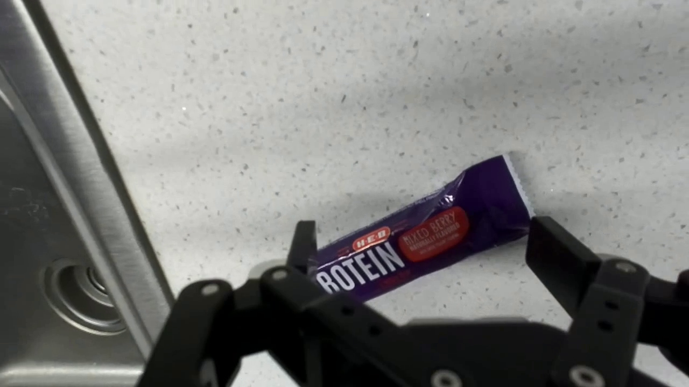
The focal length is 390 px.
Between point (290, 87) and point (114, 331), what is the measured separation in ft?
1.52

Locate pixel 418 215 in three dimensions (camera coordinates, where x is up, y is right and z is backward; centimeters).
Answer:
(-1.3, 3.5, -19.3)

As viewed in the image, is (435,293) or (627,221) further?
(435,293)

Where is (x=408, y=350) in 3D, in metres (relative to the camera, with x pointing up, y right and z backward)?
(-0.031, 0.012, -0.077)

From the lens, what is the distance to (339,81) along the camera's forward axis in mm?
181

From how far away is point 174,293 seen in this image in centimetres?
25.6

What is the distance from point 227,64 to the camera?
184 millimetres

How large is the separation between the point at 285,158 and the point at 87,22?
110mm

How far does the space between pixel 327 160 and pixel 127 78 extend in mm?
105

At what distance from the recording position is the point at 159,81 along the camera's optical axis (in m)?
0.19

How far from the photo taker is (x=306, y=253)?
0.13 metres

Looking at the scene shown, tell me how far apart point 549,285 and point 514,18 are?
10.7 cm

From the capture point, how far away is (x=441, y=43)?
16.9cm

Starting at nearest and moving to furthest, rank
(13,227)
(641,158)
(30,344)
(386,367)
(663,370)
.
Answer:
(386,367), (641,158), (663,370), (13,227), (30,344)

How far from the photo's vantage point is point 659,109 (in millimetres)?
170

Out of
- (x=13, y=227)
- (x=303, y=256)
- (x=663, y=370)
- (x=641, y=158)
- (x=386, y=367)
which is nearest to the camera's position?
(x=386, y=367)

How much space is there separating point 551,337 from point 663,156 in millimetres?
141

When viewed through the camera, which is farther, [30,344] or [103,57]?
[30,344]

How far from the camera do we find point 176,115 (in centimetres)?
19.9

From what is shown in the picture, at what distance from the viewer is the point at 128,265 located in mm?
246

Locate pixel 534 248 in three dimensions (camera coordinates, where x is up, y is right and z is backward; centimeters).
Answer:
(-2.3, 7.3, -15.4)

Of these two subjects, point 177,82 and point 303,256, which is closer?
point 303,256

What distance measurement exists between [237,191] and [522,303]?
0.572ft
